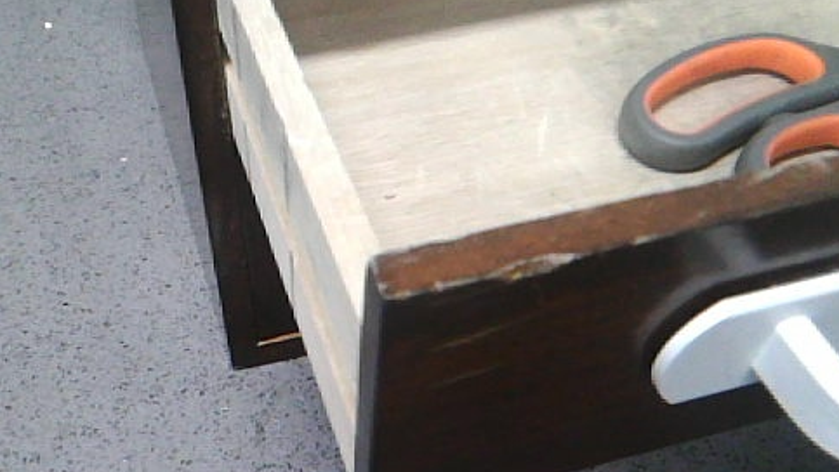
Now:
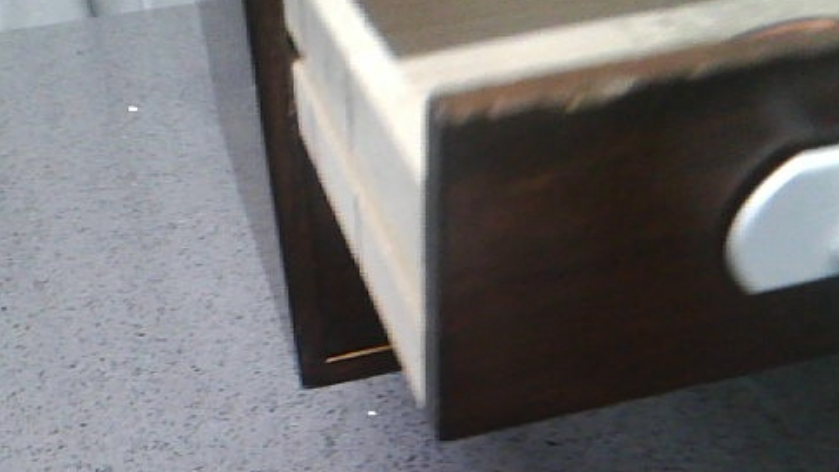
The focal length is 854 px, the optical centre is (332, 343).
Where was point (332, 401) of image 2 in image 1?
[262, 384]
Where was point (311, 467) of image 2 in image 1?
[241, 456]
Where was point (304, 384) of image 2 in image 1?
[234, 364]
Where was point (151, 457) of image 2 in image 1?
[80, 444]
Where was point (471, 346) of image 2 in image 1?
[404, 455]
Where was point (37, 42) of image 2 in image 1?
out of view
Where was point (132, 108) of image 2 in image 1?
[48, 24]
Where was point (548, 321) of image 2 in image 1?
[478, 433]
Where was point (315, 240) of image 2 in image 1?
[247, 236]
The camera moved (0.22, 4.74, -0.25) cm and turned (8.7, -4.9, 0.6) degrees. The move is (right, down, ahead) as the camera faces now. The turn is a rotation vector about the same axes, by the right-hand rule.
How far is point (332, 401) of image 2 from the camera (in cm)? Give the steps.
Same point in image 1: (262, 384)
Lens distortion: small
Without the rotation = (262, 384) rotated by (-8.7, 4.9, -0.6) degrees = (336, 516)
Parallax in y = 516 - 401 = 115 px
Pixels from centre = 516 - 343 = 173 px
Depth = (focal length * move down - pixels from centre * move ahead) / parallax = (854 * 4.74 - 173 * (-0.25)) / 115 = (4047.96 - (-43.25)) / 115 = 4091.21 / 115 = 35.6 cm
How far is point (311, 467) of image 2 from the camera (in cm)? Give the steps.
Same point in image 1: (241, 456)
Lens distortion: small
Without the rotation = (241, 456) rotated by (-8.7, 4.9, -0.6) degrees = (315, 591)
Parallax in y = 591 - 467 = 124 px
Pixels from centre = 591 - 343 = 248 px
Depth = (focal length * move down - pixels from centre * move ahead) / parallax = (854 * 4.74 - 248 * (-0.25)) / 124 = (4047.96 - (-62)) / 124 = 4109.96 / 124 = 33.1 cm
